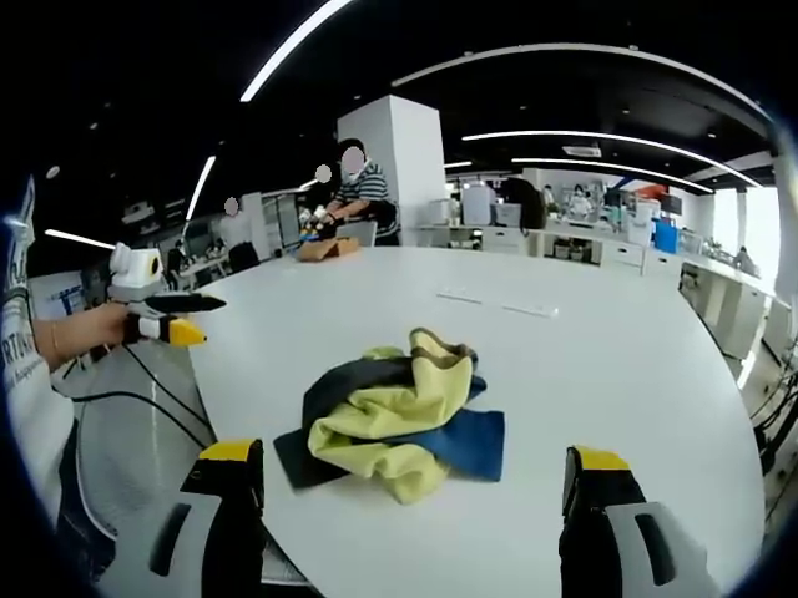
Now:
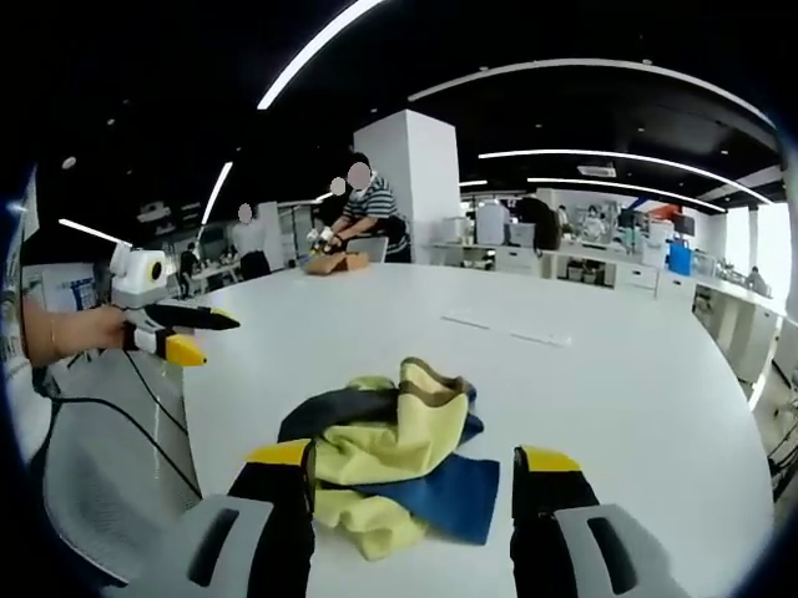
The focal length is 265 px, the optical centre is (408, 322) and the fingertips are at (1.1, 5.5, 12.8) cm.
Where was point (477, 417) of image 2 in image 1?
[480, 377]
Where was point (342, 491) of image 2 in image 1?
[372, 444]
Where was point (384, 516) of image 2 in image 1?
[413, 461]
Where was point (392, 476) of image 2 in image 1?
[414, 428]
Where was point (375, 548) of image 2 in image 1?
[407, 491]
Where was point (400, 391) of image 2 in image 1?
[413, 356]
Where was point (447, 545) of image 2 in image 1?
[467, 483]
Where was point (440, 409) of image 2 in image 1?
[449, 370]
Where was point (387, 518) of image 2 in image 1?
[416, 463]
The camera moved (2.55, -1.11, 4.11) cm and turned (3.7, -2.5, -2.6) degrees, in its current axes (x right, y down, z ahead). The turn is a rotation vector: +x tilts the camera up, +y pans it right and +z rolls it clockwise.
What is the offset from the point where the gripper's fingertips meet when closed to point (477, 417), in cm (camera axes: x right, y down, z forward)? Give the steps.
Match in image 1: (480, 377)
Lens distortion: too large to triangulate
Depth: about 28.8 cm
Right of the camera: about 8.0 cm
Down from the camera: about 11.1 cm
From the fingertips = (right, down, depth) - fingertips = (8.0, 11.1, 28.8) - (1.1, 5.5, 12.8) = (6.9, 5.6, 16.0) cm
Between the fingers? no
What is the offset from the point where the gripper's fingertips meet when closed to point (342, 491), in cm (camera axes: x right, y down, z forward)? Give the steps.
Match in image 1: (372, 444)
Lens distortion: too large to triangulate
Depth: about 18.4 cm
Right of the camera: about -5.5 cm
Down from the camera: about 14.2 cm
From the fingertips = (right, down, depth) - fingertips = (-5.5, 14.2, 18.4) - (1.1, 5.5, 12.8) = (-6.6, 8.7, 5.6) cm
Between the fingers? no
